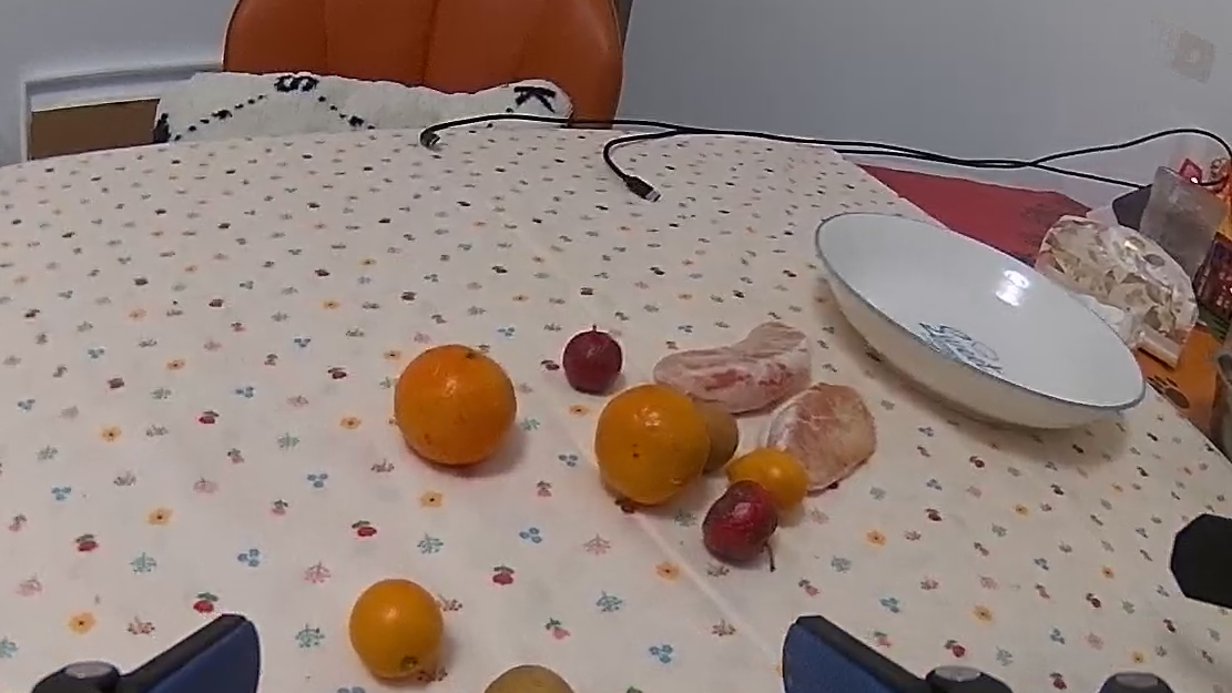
Q1. To swap the places of the small orange near (455, 395) and the dark red fruit near (739, 526), which way in the image must the dark red fruit near (739, 526) move, right or left?
A1. left

Q2. Which way should the white plate near (960, 315) slide to reach the farther side edge of the photo, right or left?
A2. left

Q3. When a scanner sweeps this picture from top to bottom, does it reach the small orange near (455, 395) earlier than the dark red fruit near (739, 526)?
A3. yes

Q4. Turning the picture 90 degrees clockwise into portrait, which half would hold the white plate near (960, 315), the top or bottom?
A4. bottom

Q5. Suppose a gust pushed the dark red fruit near (739, 526) rightward in the camera's view. Would that bring it nearer to the small orange near (455, 395) side to side?
A5. no

Q6. If the photo were flipped upside down, which of the small orange near (455, 395) or the dark red fruit near (739, 526) would end up nearer the top edge?
A6. the dark red fruit

